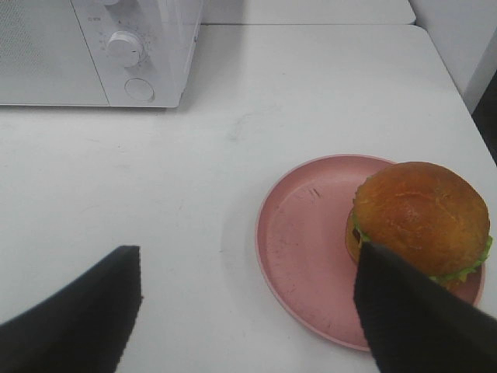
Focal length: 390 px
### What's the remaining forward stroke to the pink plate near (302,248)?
23.5 centimeters.

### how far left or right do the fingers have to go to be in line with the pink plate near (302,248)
Right by 5.9 centimeters.

